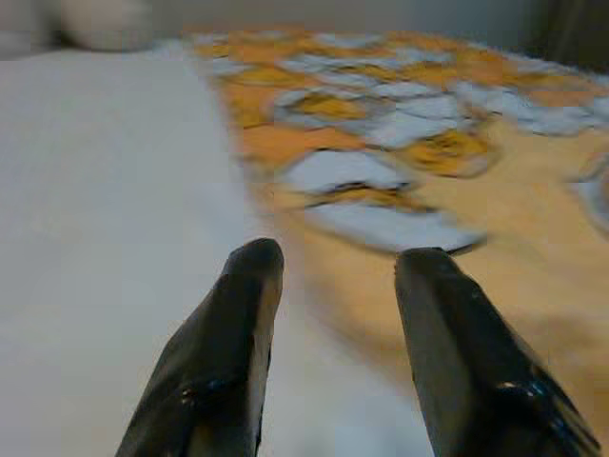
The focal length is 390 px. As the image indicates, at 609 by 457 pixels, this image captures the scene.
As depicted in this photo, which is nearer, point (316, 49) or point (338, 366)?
point (338, 366)

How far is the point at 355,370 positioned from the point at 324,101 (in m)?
0.444

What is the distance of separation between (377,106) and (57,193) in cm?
41.9

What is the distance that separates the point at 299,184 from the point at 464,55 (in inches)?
28.76

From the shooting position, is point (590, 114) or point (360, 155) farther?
point (590, 114)

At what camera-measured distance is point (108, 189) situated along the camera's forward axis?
367mm

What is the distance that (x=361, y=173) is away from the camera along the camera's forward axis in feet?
1.268

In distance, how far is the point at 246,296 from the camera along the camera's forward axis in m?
0.071

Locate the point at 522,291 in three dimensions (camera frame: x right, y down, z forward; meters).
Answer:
(0.143, 0.041, 0.258)

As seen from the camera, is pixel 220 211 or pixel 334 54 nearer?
pixel 220 211

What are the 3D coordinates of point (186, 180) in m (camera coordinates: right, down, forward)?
(-0.120, -0.049, 0.382)

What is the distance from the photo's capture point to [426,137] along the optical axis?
472mm

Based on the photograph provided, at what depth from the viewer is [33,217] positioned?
326 mm

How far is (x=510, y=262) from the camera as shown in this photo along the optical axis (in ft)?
0.922

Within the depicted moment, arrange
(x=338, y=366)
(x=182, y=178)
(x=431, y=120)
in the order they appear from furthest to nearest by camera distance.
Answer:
(x=431, y=120)
(x=182, y=178)
(x=338, y=366)

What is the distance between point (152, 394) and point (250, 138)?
16.16 inches

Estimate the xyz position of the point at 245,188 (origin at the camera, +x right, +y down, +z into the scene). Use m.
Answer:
(-0.059, -0.039, 0.362)

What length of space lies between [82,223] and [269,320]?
29.9cm

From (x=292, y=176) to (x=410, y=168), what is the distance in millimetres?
124

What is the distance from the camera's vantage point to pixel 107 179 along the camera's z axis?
0.382 m

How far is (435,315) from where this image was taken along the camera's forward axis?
2.88 inches

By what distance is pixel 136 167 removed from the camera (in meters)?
0.406

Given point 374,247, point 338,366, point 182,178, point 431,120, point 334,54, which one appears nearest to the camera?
point 338,366
